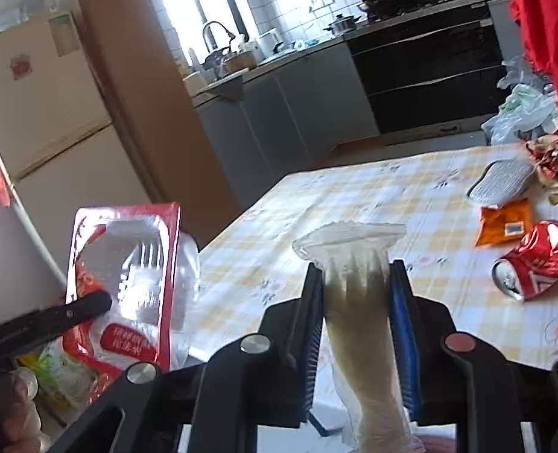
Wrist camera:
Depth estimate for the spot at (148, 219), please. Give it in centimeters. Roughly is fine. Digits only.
27

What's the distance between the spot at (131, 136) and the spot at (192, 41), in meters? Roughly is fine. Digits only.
1.47

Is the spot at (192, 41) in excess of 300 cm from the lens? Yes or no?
No.

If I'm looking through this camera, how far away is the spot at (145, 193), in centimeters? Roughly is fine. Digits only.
143

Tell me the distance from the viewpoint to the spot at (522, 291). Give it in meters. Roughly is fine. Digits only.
0.32

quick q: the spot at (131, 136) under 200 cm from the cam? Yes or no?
Yes.

